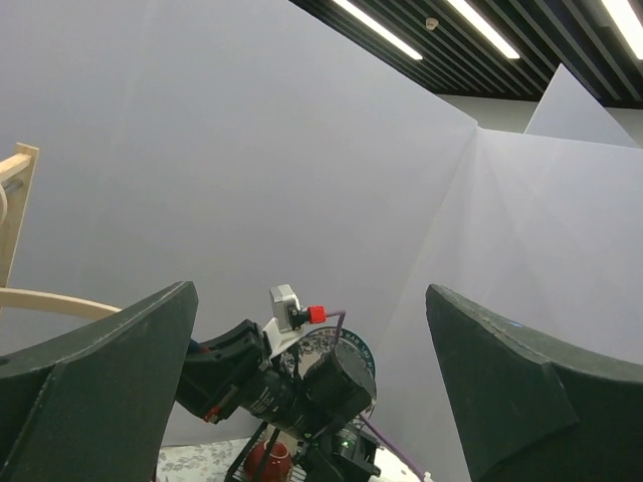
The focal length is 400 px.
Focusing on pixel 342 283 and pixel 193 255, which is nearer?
pixel 193 255

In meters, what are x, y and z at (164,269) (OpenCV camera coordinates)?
(-0.297, 0.050, 0.781)

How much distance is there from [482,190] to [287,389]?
771 mm

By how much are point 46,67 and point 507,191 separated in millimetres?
936

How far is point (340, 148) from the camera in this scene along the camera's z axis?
892mm

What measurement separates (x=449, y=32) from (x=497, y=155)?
257.2 cm

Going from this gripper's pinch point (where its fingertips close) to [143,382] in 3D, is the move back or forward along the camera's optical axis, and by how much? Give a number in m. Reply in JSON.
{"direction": "back", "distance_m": 0.045}

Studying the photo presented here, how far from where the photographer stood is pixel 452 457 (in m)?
0.928

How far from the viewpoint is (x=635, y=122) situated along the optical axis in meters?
3.113

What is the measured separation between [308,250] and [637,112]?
11.641 ft

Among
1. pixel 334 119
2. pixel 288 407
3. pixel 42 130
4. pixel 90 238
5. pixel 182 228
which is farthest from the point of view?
pixel 334 119

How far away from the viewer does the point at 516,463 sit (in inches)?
3.30

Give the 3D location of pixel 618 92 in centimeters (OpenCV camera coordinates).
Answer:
(242.4, -120.7, 309.5)

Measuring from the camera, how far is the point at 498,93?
3936mm

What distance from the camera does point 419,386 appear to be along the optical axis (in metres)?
1.039

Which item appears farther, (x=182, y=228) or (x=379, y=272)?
(x=379, y=272)

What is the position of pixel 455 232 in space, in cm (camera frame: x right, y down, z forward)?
(37.2, -3.2, 102.9)

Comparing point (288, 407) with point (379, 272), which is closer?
point (288, 407)

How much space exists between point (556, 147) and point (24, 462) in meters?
1.010

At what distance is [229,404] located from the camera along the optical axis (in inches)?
16.01

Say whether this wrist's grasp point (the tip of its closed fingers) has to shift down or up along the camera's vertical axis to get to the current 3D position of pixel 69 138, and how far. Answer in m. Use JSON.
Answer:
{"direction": "up", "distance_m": 0.189}

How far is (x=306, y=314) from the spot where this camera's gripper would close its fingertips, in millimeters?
266

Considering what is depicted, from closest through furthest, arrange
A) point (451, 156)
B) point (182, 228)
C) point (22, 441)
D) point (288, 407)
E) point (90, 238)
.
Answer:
point (22, 441)
point (288, 407)
point (90, 238)
point (182, 228)
point (451, 156)

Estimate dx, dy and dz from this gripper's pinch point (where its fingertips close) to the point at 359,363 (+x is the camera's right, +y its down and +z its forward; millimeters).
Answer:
(55, 122, 316)

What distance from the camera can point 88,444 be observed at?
8.0 cm

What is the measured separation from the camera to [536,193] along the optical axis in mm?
873

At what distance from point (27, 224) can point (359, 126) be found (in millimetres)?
672
